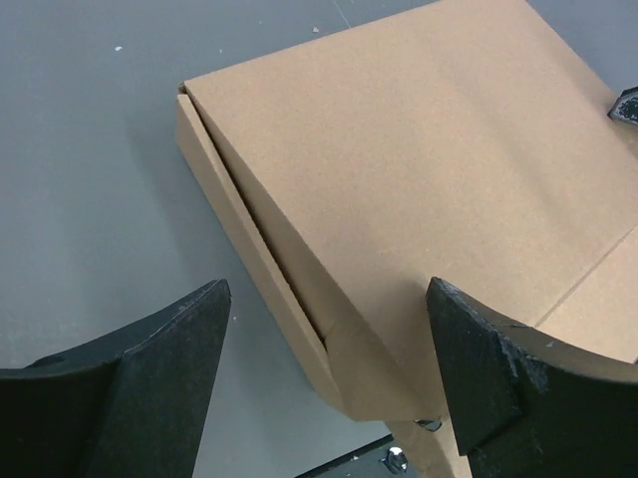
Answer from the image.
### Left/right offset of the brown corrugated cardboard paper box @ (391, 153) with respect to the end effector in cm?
Right 3.0 centimetres

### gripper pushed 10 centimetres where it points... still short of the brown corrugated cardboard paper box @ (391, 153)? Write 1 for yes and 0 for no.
0

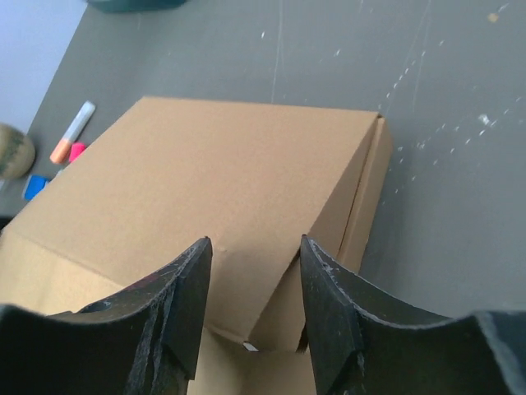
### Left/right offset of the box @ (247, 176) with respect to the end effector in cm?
Left 0.6 centimetres

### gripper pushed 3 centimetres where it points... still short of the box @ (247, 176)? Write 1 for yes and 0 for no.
1

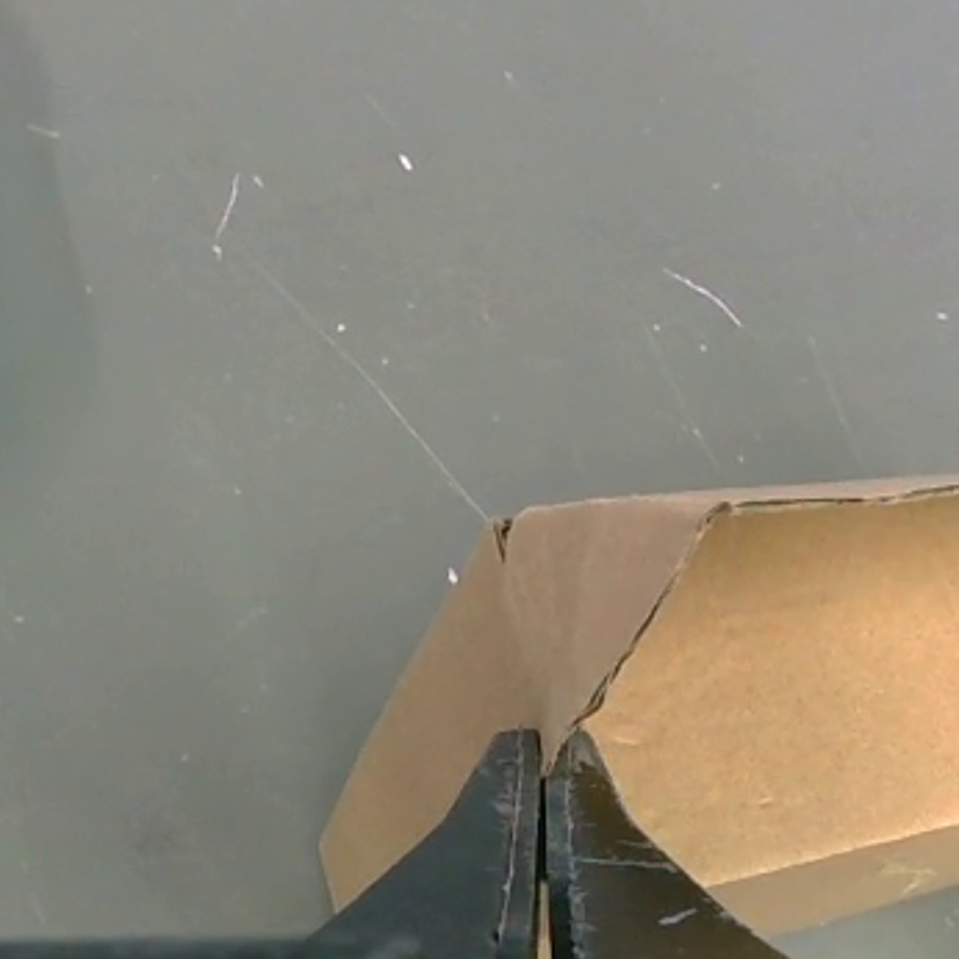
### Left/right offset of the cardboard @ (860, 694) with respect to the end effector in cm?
Right 5.1 centimetres

